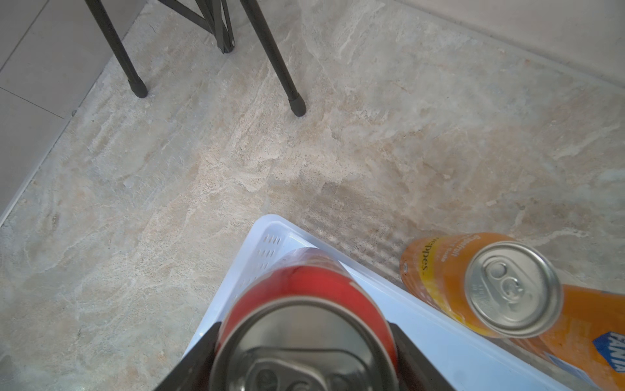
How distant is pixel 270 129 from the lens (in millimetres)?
302

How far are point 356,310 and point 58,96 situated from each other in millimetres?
558

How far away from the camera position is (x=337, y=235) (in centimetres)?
26.9

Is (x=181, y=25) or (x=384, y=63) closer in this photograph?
(x=384, y=63)

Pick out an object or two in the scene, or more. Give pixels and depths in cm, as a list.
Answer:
- red can (304, 291): 6.7 cm

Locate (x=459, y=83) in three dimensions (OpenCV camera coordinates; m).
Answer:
(0.200, -0.147, 0.279)

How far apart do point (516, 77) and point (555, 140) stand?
8.5 cm

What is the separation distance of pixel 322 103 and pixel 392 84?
0.310ft

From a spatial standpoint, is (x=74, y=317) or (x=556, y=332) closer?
(x=556, y=332)

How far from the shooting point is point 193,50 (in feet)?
1.11

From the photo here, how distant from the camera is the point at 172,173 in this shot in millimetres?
311

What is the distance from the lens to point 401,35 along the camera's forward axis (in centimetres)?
29.8

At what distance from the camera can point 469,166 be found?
26.2cm

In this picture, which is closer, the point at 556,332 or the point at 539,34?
the point at 556,332

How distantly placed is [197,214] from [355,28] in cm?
32.7

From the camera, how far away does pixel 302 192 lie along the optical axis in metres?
0.28

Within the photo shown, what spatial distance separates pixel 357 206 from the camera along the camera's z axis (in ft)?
0.89

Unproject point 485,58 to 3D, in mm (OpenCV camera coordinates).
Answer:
(233, -178, 279)
